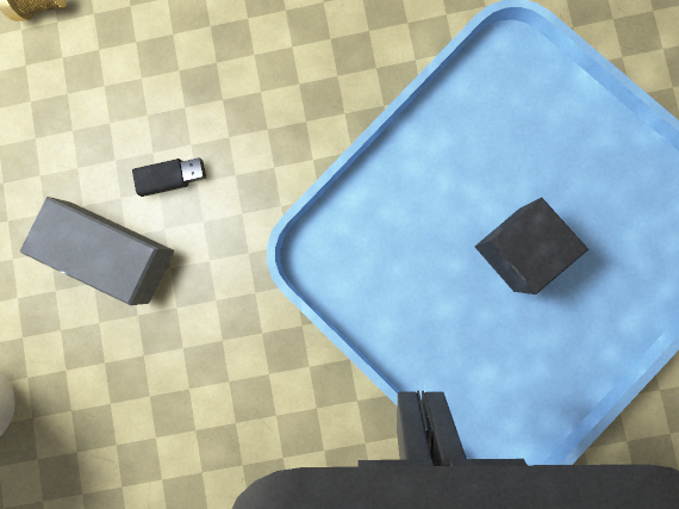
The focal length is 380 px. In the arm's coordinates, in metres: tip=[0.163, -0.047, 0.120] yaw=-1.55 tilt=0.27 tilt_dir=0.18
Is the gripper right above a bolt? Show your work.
Bolt: pixel (26, 0)
Spot straight below the gripper: (404, 350)
Error right in the picture ≈ -0.224 m
Error up in the picture ≈ 0.209 m
Picture right, in the arm's axes = (cos(yaw), sin(yaw)) = (cos(-1.55), sin(-1.55)) = (0.021, -1.000)
Picture up, in the arm's axes = (-sin(yaw), cos(yaw)) = (1.000, 0.021)
Move = error right × picture right + error up × picture up = -0.224 × (0.021, -1.000) + 0.209 × (1.000, 0.021) = (0.204, 0.228) m
New position = tip + move = (0.163, -0.047) + (0.204, 0.228) = (0.367, 0.181) m
Distance to move = √(0.204² + 0.228²) = 0.306 m
Lined up (within 0.02 m)? 0.306 ≥ 0.02, so no
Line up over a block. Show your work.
Block: pixel (97, 252)
Spot straight below the gripper: (404, 350)
Error right in the picture ≈ -0.170 m
Error up in the picture ≈ 0.058 m
Picture right, in the arm's axes = (cos(yaw), sin(yaw)) = (cos(-1.55), sin(-1.55)) = (0.021, -1.000)
Picture up, in the arm's axes = (-sin(yaw), cos(yaw)) = (1.000, 0.021)
Move = error right × picture right + error up × picture up = -0.170 × (0.021, -1.000) + 0.058 × (1.000, 0.021) = (0.054, 0.171) m
New position = tip + move = (0.163, -0.047) + (0.054, 0.171) = (0.217, 0.124) m
Distance to move = √(0.054² + 0.171²) = 0.179 m
Already lined up (within 0.02 m)? 0.179 ≥ 0.02, so no
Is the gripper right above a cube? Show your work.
Cube: pixel (531, 247)
Spot straight below the gripper: (404, 350)
Error right in the picture ≈ 0.060 m
Error up in the picture ≈ 0.056 m
Picture right, in the arm's axes = (cos(yaw), sin(yaw)) = (cos(-1.55), sin(-1.55)) = (0.021, -1.000)
Picture up, in the arm's axes = (-sin(yaw), cos(yaw)) = (1.000, 0.021)
Move = error right × picture right + error up × picture up = 0.060 × (0.021, -1.000) + 0.056 × (1.000, 0.021) = (0.057, -0.059) m
New position = tip + move = (0.163, -0.047) + (0.057, -0.059) = (0.220, -0.106) m
Distance to move = √(0.057² + (-0.059)²) = 0.082 m
Lined up (within 0.02 m)? 0.082 ≥ 0.02, so no
